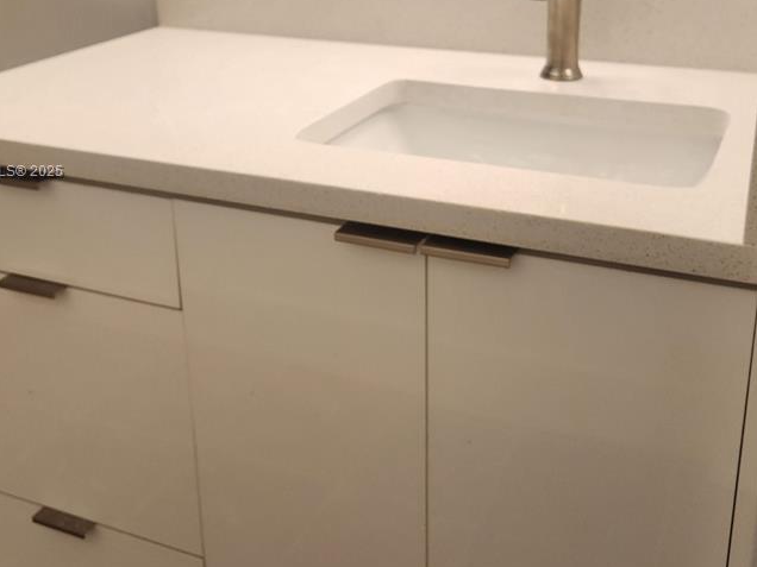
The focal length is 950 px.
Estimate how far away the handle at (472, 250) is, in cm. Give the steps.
Edge pixels: (419, 245), (513, 259)
Real size ≈ 7.9 cm
Size in the image = sqrt((513 - 419)^2 + (259 - 245)^2) = 95 px
Distance from the camera = focal length * real size / size in the image = 950 * 7.9 / 95 = 79.0 cm
